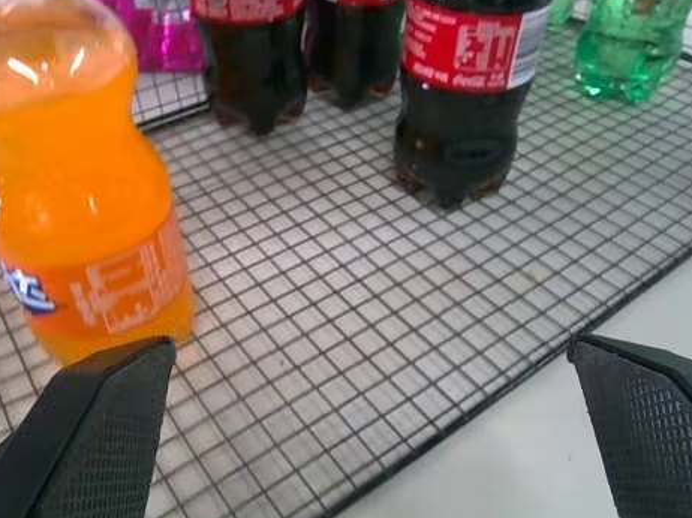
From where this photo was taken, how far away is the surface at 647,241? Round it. approximately 28 cm
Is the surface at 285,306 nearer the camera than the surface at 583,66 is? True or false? true
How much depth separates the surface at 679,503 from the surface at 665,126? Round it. approximately 30 cm
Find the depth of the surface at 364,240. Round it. approximately 29 cm
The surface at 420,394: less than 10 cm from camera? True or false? false
